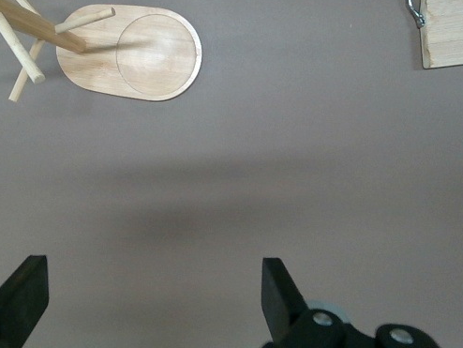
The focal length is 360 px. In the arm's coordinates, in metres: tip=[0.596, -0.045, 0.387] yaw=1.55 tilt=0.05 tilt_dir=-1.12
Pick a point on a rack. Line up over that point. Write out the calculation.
Rack: at (129, 53)
Where the gripper would land: (184, 139)
Error right in the image ≈ -0.079 m
Error up in the image ≈ 0.129 m
Image right, in the arm's axes = (cos(yaw), sin(yaw)) = (cos(1.55), sin(1.55)) = (0.021, 1.000)
Image up, in the arm's axes = (-sin(yaw), cos(yaw)) = (-1.000, 0.021)
Move = error right × image right + error up × image up = -0.079 × (0.021, 1.000) + 0.129 × (-1.000, 0.021) = (-0.131, -0.076) m
Target = tip + move = (0.596, -0.045) + (-0.131, -0.076) = (0.465, -0.121) m
Length of the move = √((-0.131)² + (-0.076)²) = 0.151 m
Lined up already (within 0.02 m)? 0.151 ≥ 0.02, so no
